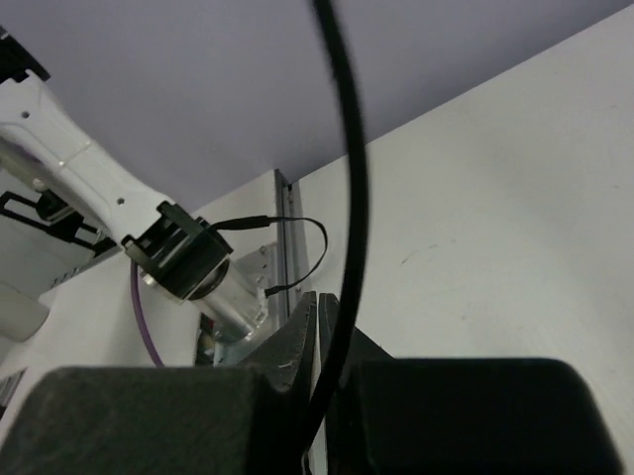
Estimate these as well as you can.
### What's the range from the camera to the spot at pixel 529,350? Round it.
About 30 centimeters.

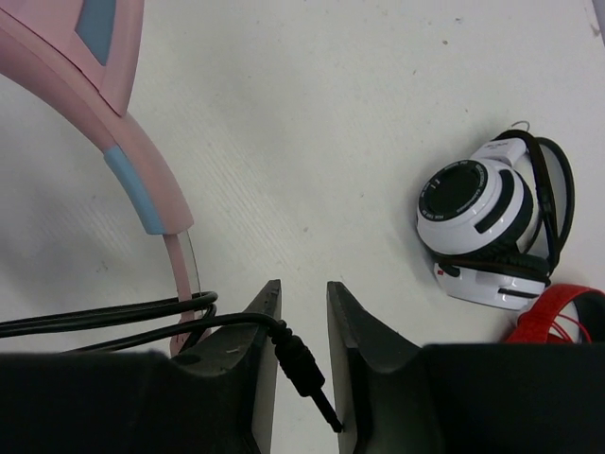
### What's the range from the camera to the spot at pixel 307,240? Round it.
About 34 centimeters.

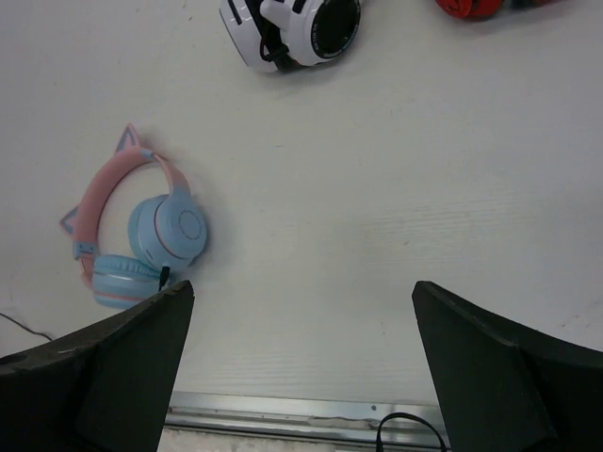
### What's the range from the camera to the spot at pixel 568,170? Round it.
About 32 centimeters.

